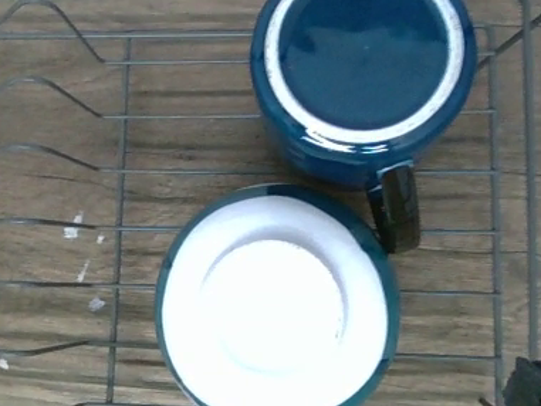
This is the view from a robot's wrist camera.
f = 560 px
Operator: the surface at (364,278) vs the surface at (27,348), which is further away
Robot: the surface at (27,348)
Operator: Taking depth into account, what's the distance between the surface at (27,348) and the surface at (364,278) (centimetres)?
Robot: 20.0 cm
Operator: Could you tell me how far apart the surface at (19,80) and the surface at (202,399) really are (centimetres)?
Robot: 21.5 cm
